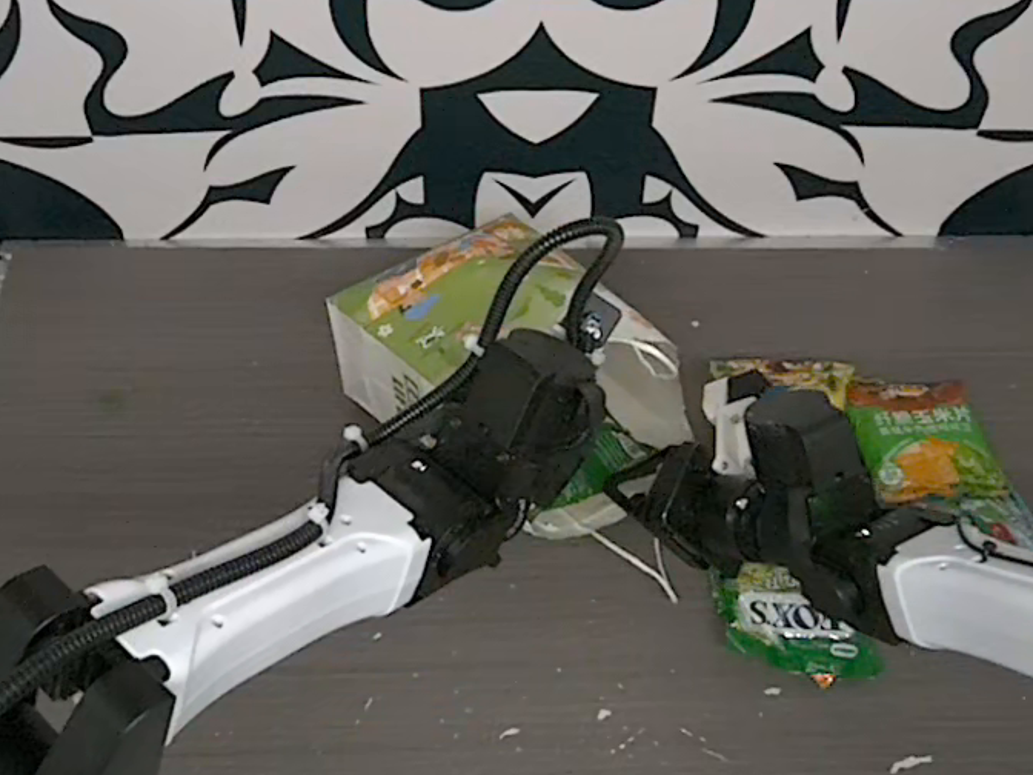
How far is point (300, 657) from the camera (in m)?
0.573
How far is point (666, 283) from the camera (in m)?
1.266
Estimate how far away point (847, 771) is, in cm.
88.7
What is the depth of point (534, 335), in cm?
70.1
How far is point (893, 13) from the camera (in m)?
1.081
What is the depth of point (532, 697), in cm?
92.4
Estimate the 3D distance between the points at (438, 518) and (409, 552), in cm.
2.6
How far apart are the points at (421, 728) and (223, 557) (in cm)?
42.7
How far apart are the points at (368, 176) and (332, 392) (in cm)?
26.4
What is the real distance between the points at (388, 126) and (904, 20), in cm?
50.2
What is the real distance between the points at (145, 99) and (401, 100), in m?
0.253
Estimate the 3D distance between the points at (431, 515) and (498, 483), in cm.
5.4
